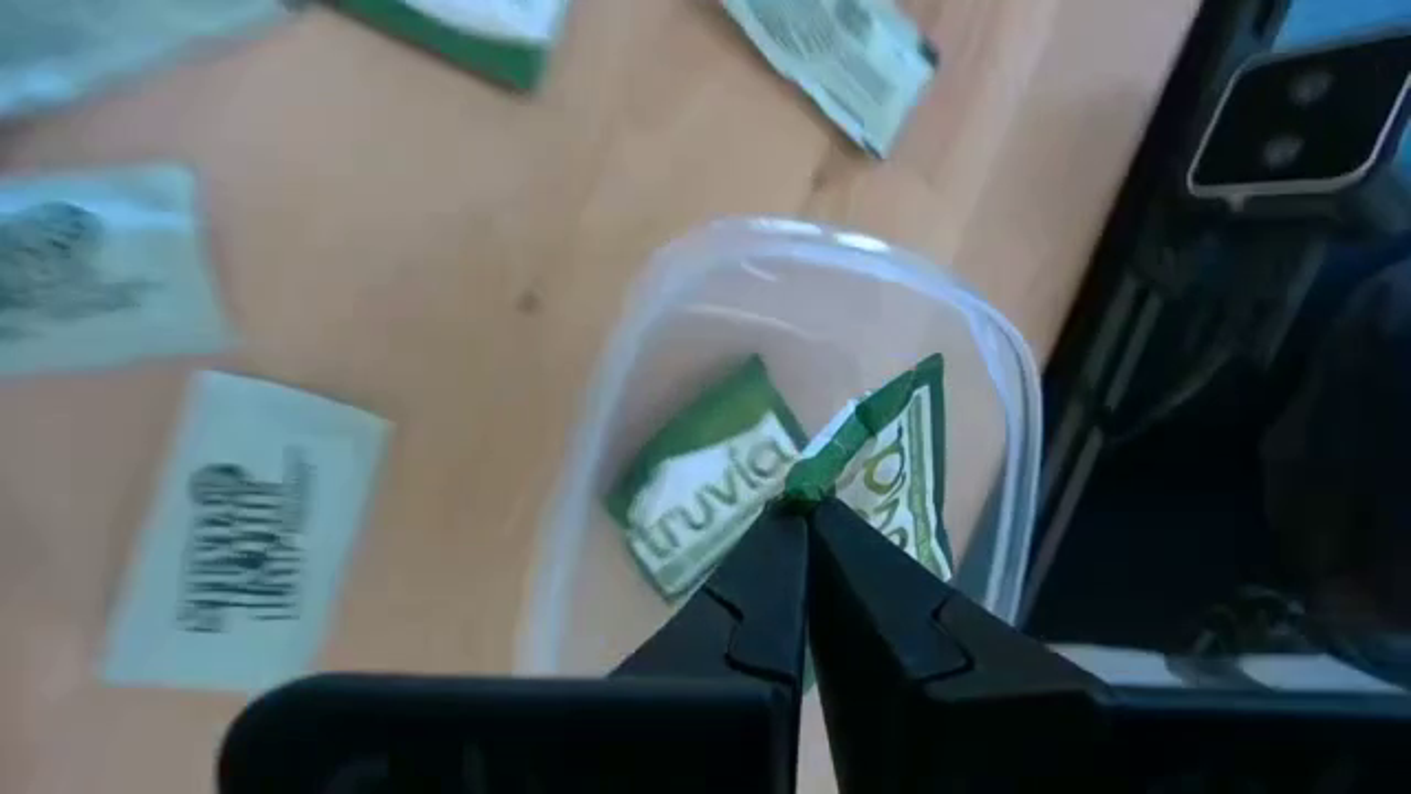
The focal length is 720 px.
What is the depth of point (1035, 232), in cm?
21.2
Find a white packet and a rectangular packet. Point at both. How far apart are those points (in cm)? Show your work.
White packet: at (256, 514), depth ≈ 14.2 cm
Rectangular packet: at (697, 484), depth ≈ 17.3 cm
Difference across the image ≈ 8.8 cm
Depth difference = 17.3 - 14.2 = 3.1 cm
Straight-line distance = √(difference across the image² + depth difference²) = √(8.8² + 3.1²) = 9.3 cm
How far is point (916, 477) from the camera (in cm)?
12.8
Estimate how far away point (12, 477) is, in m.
0.127
